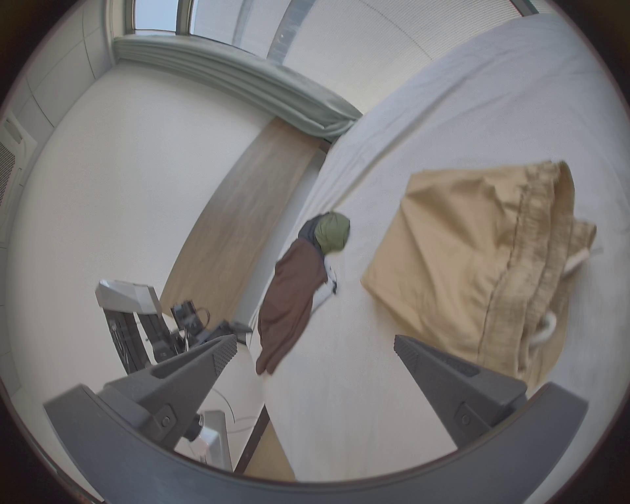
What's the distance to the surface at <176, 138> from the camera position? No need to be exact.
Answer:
30 in
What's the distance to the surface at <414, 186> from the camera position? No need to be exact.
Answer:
9 in
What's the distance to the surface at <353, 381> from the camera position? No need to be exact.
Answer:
8 in
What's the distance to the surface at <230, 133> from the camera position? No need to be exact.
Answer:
36 in
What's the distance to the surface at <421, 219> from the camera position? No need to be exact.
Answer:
7 in
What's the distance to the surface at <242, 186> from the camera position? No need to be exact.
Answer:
35 in
